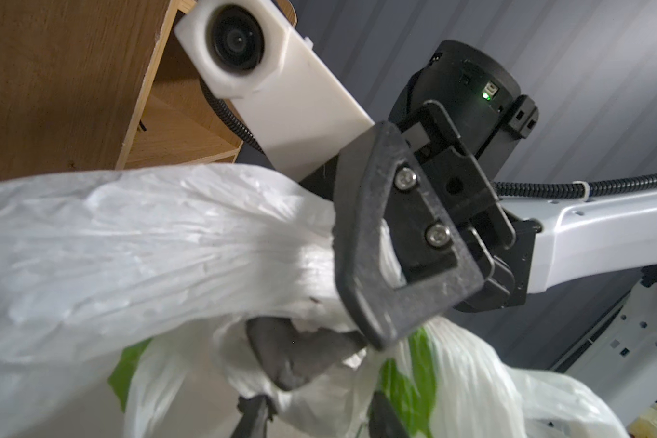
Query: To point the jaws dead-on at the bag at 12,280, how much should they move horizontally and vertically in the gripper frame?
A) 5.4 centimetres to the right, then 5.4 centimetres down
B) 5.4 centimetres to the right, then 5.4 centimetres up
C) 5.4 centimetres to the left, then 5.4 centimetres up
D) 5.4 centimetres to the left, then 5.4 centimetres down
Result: C
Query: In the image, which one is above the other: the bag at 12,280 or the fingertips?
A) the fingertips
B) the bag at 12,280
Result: B
